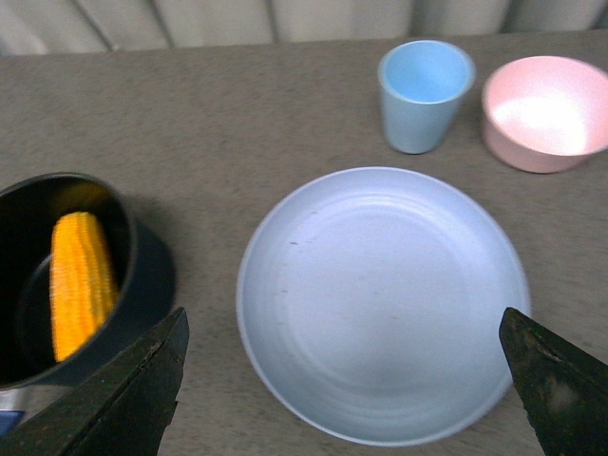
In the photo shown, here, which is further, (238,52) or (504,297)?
(238,52)

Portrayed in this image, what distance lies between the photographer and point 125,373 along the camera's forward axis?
0.073 metres

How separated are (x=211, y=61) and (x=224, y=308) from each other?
1.076 ft

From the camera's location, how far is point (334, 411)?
27.5 centimetres

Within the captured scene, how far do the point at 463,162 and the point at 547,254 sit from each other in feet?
0.372

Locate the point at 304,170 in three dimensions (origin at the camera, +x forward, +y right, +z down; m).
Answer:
(0.392, 0.000, -0.064)

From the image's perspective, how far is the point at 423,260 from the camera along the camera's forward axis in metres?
0.326

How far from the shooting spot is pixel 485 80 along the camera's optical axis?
1.368ft

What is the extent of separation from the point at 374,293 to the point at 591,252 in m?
0.189

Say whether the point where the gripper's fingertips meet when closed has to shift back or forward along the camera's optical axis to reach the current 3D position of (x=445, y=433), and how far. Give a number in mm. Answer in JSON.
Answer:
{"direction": "forward", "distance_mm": 149}

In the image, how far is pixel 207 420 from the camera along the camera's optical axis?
0.299m

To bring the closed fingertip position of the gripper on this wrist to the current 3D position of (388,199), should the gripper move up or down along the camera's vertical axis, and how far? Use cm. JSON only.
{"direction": "up", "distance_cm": 5.4}

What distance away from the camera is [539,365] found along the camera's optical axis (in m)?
0.085

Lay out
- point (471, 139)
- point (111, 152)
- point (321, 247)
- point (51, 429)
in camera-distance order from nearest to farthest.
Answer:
point (51, 429)
point (321, 247)
point (471, 139)
point (111, 152)

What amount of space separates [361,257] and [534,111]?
0.243m

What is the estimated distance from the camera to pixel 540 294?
0.310 m

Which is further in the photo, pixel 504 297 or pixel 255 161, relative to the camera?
pixel 255 161

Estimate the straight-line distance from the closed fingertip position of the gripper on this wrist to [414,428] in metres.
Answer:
0.208

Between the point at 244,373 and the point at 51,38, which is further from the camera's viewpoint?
the point at 51,38

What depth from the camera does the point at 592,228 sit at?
330 mm

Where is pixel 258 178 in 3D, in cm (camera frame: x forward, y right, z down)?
(39.5, -4.7, -5.7)

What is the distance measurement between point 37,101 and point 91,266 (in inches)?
12.21

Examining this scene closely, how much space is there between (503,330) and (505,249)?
0.230 metres

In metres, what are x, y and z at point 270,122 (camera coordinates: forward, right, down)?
(0.427, -0.039, -0.125)

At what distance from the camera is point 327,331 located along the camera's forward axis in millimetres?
311

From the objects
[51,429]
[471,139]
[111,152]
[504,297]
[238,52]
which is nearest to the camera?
[51,429]

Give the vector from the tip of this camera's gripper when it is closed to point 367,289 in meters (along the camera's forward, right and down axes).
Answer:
(0.221, 0.045, 0.026)
